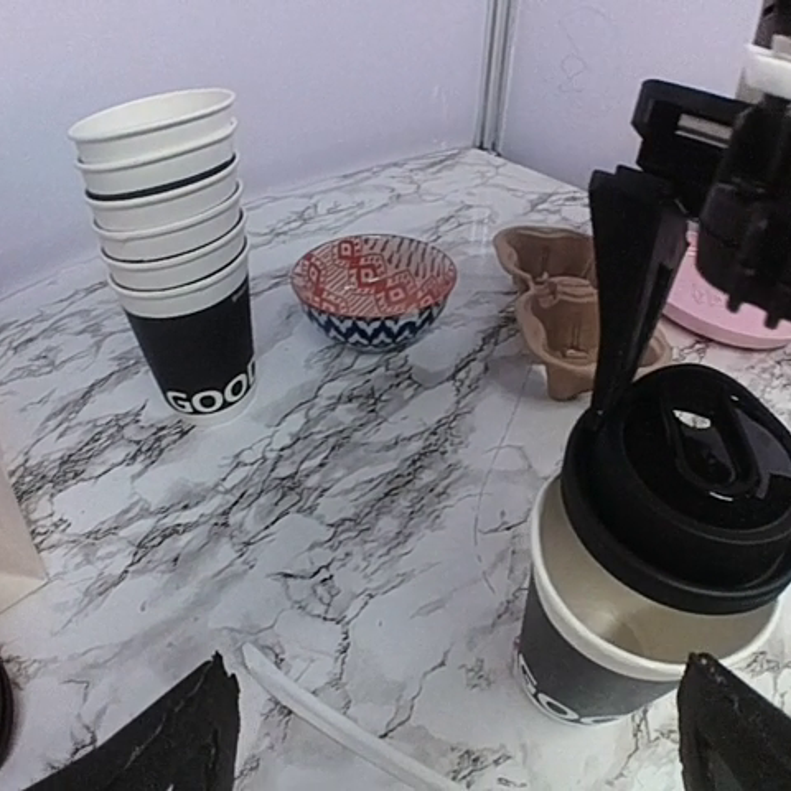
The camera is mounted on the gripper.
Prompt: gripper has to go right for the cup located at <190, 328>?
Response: No

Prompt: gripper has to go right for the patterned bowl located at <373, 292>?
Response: No

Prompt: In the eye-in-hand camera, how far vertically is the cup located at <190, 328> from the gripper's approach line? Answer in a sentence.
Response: In the gripper frame, the vertical correction needed to align with the cup located at <190, 328> is 9 millimetres up.

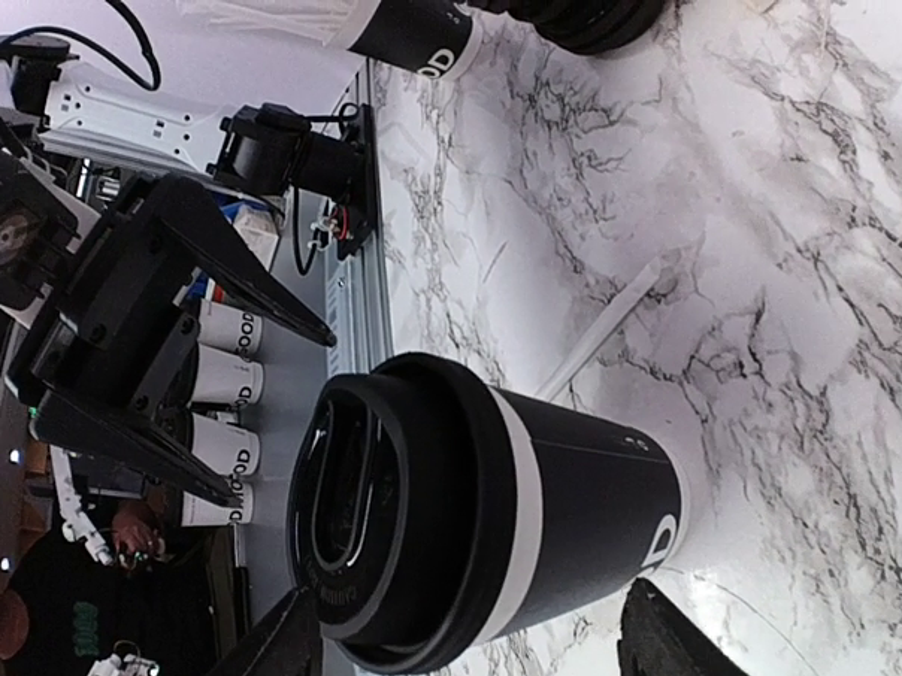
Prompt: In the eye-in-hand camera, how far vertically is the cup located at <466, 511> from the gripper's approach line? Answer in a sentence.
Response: In the gripper frame, the vertical correction needed to align with the cup located at <466, 511> is 11 millimetres up.

